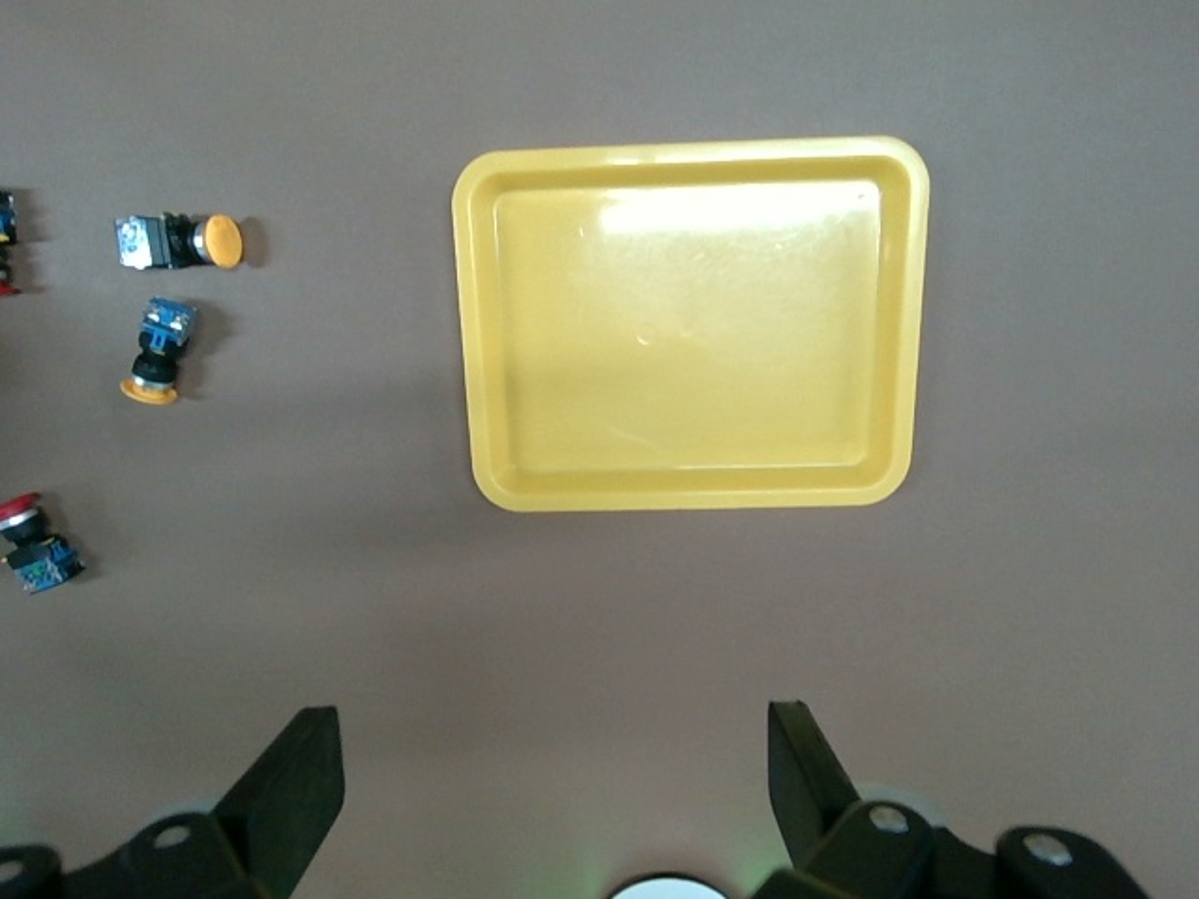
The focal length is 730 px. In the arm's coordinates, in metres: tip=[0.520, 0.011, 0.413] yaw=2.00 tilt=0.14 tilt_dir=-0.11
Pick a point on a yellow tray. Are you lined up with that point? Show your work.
Yellow tray: at (478, 319)
Spot straight below the gripper: (622, 404)
Offset right in the image ≈ -0.105 m
Offset up in the image ≈ 0.068 m
Image right, in the arm's axes = (cos(yaw), sin(yaw)) = (cos(2.00), sin(2.00)) = (-0.416, 0.909)
Image up, in the arm's axes = (-sin(yaw), cos(yaw)) = (-0.909, -0.416)
Move = offset right × image right + offset up × image up = -0.105 × (-0.416, 0.909) + 0.068 × (-0.909, -0.416) = (-0.018, -0.124) m
Target = tip + move = (0.520, 0.011) + (-0.018, -0.124) = (0.502, -0.113) m
Distance to move = √((-0.018)² + (-0.124)²) = 0.125 m
Lined up (within 0.02 m)? 0.125 ≥ 0.02, so no
